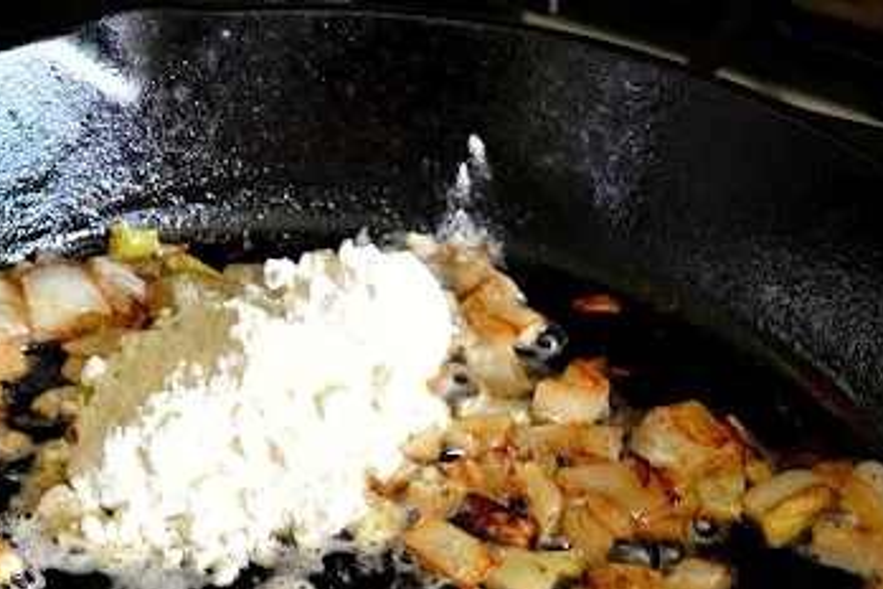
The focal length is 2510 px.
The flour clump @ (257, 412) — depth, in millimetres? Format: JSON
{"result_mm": 422}
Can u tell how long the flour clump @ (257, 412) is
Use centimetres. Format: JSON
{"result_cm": 7.7}
